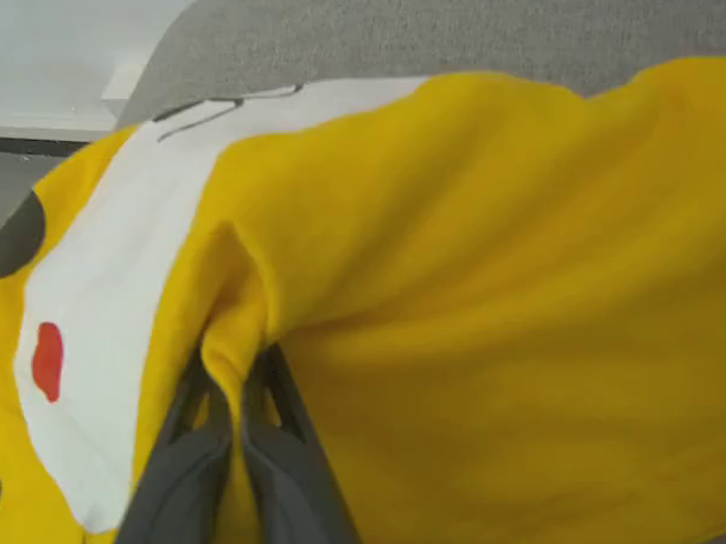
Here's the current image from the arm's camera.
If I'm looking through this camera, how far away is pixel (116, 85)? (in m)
0.639
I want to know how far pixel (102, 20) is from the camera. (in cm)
54.7
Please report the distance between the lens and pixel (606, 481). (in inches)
5.9
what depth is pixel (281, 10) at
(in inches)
11.6
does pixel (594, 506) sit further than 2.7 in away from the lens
yes
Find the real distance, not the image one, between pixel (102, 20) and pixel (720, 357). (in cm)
58.4
